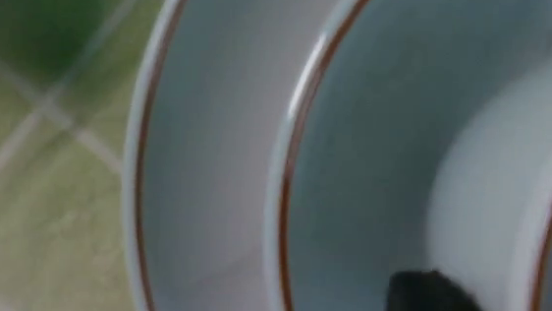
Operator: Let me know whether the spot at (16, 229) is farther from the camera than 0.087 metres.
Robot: Yes
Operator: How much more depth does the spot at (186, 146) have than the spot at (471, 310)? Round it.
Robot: 0.07 metres
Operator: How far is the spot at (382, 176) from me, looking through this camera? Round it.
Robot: 0.15 metres
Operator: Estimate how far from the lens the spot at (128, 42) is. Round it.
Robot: 0.18 metres
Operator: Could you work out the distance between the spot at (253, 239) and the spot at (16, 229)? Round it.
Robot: 0.05 metres
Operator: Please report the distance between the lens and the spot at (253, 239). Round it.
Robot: 0.18 metres
